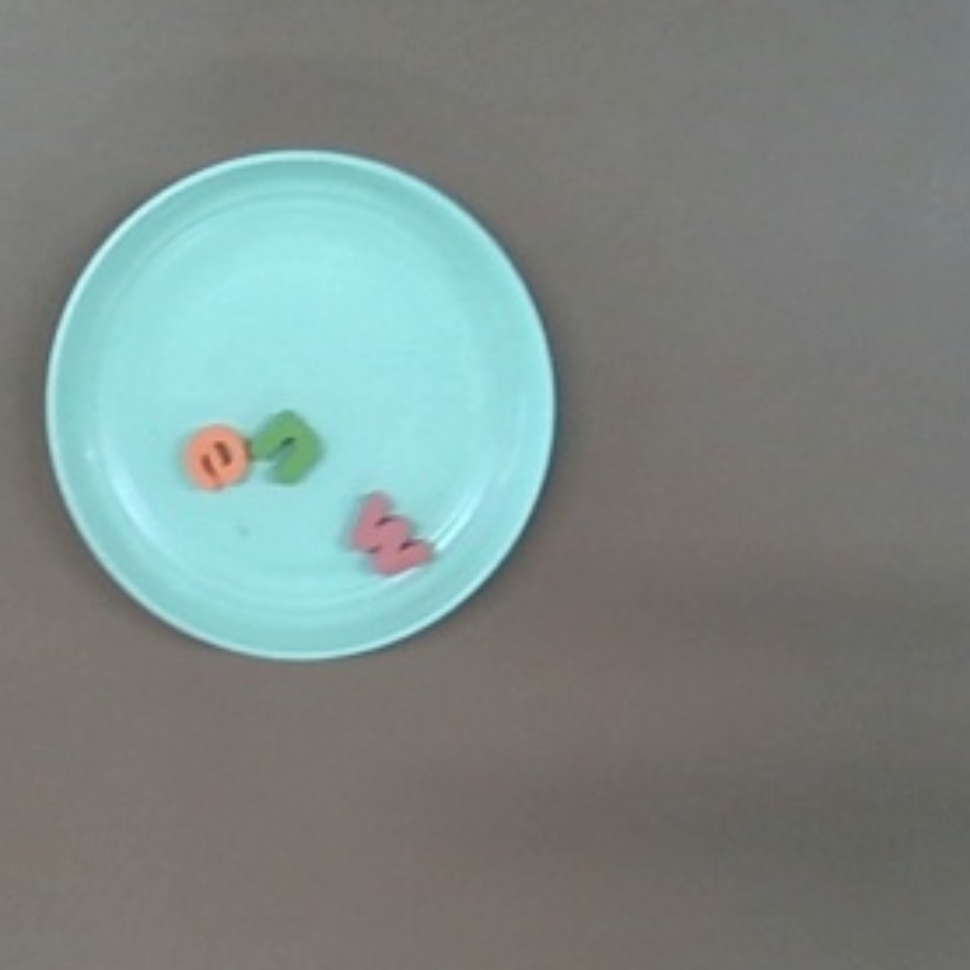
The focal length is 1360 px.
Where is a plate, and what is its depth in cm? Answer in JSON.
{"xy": [309, 285], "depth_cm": 53.5}
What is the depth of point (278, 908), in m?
0.621
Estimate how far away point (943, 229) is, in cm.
53.7
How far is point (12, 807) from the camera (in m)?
0.607
